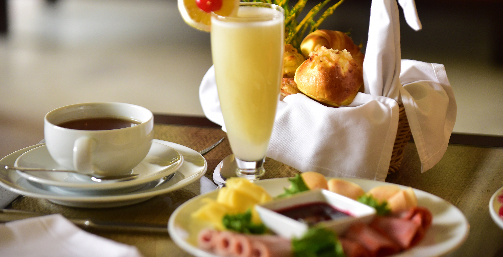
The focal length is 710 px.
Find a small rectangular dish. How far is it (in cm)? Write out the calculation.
Location: (313, 213)
Endpoints: (260, 215), (375, 209)
Size in the image = √((375 − 260)² + (215 − 209)²) = 115 px
Real size ≈ 8.9 cm
Distance = focal length × real size ÷ size in the image = 710 × 8.9 ÷ 115 = 54.9 cm
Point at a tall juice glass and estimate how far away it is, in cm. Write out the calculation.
Location: (249, 79)
Endpoints: (247, 177), (249, 3)
Size in the image = √((249 − 247)² + (177 − 3)²) = 174 px
Real size ≈ 16.6 cm
Distance = focal length × real size ÷ size in the image = 710 × 16.6 ÷ 174 = 67.7 cm
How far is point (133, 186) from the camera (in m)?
0.65
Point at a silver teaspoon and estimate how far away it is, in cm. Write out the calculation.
Location: (90, 176)
Endpoints: (4, 166), (137, 177)
Size in the image = √((137 − 4)² + (177 − 166)²) = 133 px
Real size ≈ 12.5 cm
Distance = focal length × real size ÷ size in the image = 710 × 12.5 ÷ 133 = 66.7 cm
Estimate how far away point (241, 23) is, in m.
0.65
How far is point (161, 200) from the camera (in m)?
0.66
